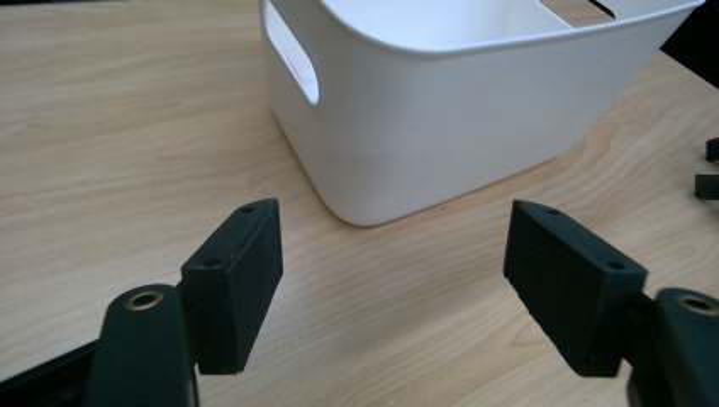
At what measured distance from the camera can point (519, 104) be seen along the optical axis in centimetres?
20.7

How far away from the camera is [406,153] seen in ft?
0.651

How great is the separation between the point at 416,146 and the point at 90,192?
222 mm

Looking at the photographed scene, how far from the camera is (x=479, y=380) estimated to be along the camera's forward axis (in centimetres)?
21.8

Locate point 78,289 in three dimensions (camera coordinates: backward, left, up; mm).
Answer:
(-213, 164, -50)

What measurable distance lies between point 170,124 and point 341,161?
17.1 cm

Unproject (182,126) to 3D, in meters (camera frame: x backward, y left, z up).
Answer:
(-0.296, 0.144, 0.063)

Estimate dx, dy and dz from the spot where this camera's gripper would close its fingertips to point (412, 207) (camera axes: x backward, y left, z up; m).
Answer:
(-0.150, -0.028, 0.005)

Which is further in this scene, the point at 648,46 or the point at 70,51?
the point at 70,51

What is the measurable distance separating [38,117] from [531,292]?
0.357m

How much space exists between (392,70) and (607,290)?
112 mm

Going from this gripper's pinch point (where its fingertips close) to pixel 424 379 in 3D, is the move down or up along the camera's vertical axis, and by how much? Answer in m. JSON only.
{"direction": "down", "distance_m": 0.095}

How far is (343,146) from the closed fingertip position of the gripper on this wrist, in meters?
0.096

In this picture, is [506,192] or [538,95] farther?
[506,192]

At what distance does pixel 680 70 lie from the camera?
485 millimetres

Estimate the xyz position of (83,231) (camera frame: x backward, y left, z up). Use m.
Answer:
(-0.234, 0.176, -0.018)

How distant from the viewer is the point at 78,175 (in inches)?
10.10

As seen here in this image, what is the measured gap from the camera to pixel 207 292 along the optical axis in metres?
0.069

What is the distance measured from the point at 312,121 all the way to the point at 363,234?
91 mm

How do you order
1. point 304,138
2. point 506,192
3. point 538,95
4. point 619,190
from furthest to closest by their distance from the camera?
point 619,190 > point 506,192 > point 304,138 > point 538,95

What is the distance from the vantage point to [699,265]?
29.5 cm

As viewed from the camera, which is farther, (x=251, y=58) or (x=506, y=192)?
(x=251, y=58)

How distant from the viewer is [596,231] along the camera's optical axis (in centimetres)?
30.0

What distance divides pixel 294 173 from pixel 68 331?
167 millimetres

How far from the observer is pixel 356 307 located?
23.3 centimetres

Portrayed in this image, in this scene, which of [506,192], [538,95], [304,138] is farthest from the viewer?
[506,192]

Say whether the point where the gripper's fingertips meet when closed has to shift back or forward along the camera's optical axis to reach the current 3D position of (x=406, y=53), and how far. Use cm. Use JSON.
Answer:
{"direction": "forward", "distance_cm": 2.8}
